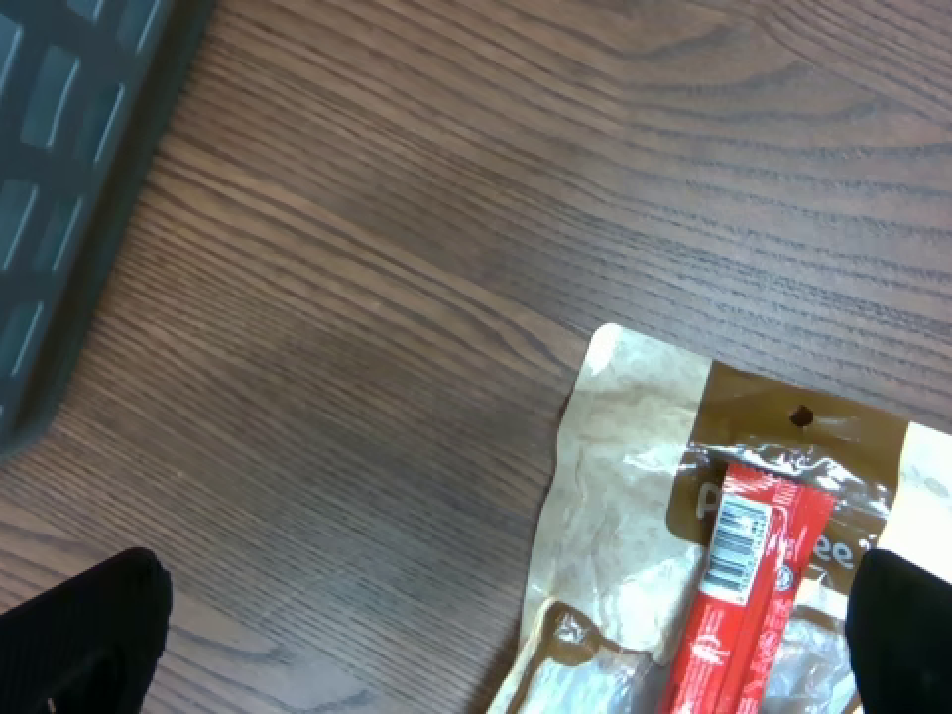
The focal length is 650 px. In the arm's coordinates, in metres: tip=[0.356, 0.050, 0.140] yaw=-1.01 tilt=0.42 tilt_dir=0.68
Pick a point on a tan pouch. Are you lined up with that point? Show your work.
Tan pouch: pixel (635, 476)
Where the gripper would land: (516, 433)
Offset right in the image ≈ 0.044 m
Offset up in the image ≈ -0.015 m
Image right, in the arm's axes = (cos(yaw), sin(yaw)) = (cos(-1.01), sin(-1.01)) = (0.532, -0.847)
Image up, in the arm's axes = (-sin(yaw), cos(yaw)) = (0.847, 0.532)
Move = offset right * image right + offset up * image up = 0.044 * (0.532, -0.847) + (-0.015) * (0.847, 0.532) = (0.011, -0.045) m
New position = tip + move = (0.356, 0.050) + (0.011, -0.045) = (0.367, 0.005) m
Length of the move = sqrt(0.011^2 + (-0.045)^2) = 0.046 m
Lined up (within 0.02 m)? 0.046 >= 0.02, so no
